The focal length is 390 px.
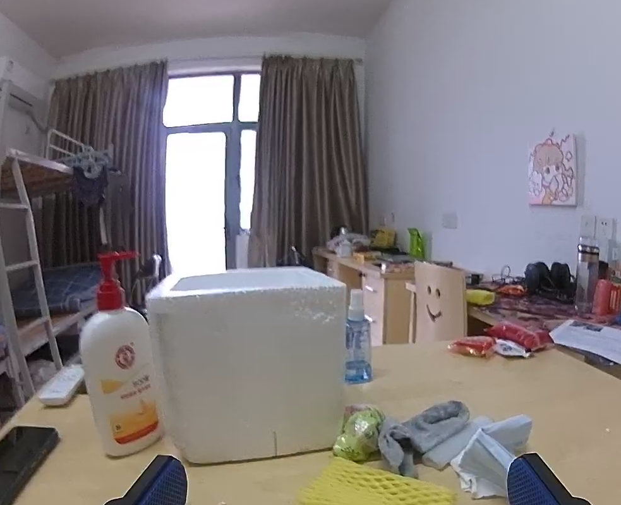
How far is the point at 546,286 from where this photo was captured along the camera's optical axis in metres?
1.19

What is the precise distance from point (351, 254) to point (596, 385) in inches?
91.96

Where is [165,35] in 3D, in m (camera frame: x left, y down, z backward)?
(1.519, -2.352, -3.424)

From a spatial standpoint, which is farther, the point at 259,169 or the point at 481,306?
the point at 259,169

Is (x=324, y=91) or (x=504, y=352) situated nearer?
(x=504, y=352)

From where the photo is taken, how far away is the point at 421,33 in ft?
8.34

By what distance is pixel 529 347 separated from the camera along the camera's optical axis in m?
0.61

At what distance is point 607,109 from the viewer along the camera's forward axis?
104.9cm

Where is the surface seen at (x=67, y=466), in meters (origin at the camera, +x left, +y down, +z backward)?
(0.251, 0.193, -0.290)

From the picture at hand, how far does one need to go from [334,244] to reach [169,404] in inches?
114.80

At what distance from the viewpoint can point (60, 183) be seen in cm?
272.9

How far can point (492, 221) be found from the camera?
5.962 feet

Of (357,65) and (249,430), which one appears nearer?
(249,430)

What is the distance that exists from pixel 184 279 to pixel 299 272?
0.442 feet

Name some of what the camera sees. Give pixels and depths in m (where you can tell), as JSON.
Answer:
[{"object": "small blue spray bottle", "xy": [357, 340], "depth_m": 0.509}, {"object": "white foam box", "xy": [249, 365], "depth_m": 0.316}, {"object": "grey sock", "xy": [422, 425]}, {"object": "lotion pump bottle", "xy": [119, 371], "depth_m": 0.321}, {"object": "black phone", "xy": [4, 473]}]

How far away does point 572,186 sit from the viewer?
49.69 inches

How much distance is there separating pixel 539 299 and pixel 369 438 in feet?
3.68

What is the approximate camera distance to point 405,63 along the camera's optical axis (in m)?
2.86
